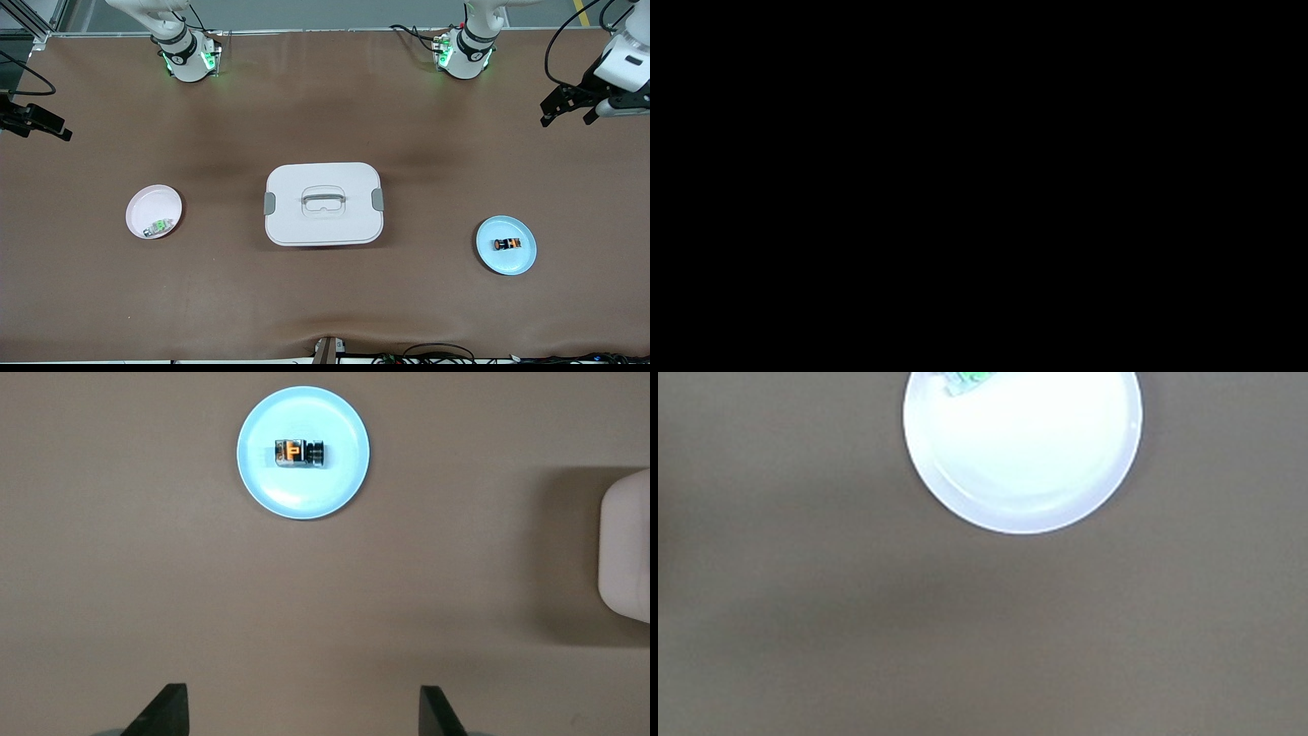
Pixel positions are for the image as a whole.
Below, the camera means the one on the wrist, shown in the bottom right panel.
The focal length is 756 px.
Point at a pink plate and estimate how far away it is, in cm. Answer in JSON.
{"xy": [1030, 456], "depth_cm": 60.5}
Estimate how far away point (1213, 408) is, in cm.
59.3
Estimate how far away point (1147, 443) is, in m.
0.600
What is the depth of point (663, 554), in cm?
63.6
